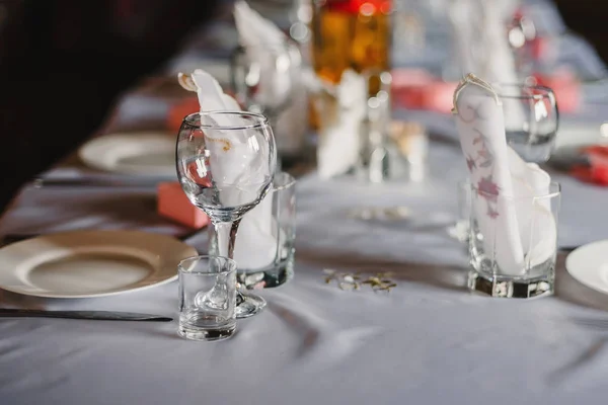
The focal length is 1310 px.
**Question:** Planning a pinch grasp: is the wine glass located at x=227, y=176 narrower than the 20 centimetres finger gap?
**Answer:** Yes.

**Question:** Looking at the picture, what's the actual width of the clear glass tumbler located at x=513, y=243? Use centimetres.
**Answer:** About 7.9 centimetres.

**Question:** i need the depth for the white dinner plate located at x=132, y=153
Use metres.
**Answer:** About 1.760 metres.

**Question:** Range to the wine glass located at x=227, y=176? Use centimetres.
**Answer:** The depth is 110.3 centimetres.

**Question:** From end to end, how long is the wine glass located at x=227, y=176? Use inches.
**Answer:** close to 6.8 inches

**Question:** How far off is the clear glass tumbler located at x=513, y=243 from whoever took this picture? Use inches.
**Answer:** Around 45.8 inches.

